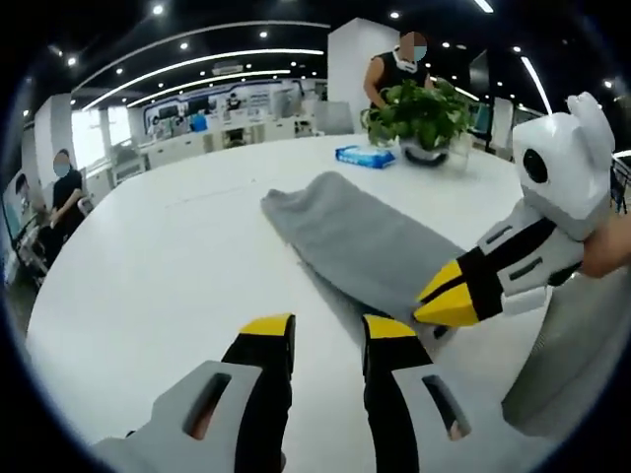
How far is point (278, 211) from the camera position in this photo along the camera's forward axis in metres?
0.323

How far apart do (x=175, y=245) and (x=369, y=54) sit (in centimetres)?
359.7

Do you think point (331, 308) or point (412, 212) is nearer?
point (331, 308)

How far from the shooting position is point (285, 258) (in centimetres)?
25.3

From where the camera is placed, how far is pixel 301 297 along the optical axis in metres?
0.204

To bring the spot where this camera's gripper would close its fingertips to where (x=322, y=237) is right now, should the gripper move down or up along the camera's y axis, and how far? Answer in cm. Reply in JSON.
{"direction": "up", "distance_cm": 3.9}

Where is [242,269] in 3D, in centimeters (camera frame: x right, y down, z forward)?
(-9.9, 4.9, 23.5)

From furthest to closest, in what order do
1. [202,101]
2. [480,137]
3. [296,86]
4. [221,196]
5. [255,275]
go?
[296,86] → [202,101] → [480,137] → [221,196] → [255,275]

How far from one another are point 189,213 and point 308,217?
0.820ft

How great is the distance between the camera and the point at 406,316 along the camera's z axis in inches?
6.57

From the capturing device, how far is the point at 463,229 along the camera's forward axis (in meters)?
0.306

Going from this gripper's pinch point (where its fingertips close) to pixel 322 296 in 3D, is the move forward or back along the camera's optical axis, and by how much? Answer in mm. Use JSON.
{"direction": "forward", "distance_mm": 80}

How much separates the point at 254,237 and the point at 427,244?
0.784 feet

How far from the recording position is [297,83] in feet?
15.878

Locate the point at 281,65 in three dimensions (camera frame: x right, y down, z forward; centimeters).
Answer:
(-118.8, -457.5, 443.5)

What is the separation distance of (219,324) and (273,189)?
0.250 metres

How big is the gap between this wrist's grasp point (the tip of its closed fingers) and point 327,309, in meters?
0.072

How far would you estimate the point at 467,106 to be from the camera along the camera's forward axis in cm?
48.5

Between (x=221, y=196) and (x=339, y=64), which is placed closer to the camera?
(x=221, y=196)

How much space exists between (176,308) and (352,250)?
8.63 inches

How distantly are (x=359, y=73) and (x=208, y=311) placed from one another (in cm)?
368.0

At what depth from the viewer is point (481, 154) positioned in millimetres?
1082

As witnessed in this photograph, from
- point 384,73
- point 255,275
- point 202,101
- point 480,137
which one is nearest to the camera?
point 255,275

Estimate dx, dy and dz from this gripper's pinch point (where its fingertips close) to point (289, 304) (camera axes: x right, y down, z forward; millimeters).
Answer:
(-32, 24, 72)

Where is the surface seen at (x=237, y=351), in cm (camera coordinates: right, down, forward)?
(-3.5, 4.9, 6.9)

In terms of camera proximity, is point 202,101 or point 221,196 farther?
point 202,101

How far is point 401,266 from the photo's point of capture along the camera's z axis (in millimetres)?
224
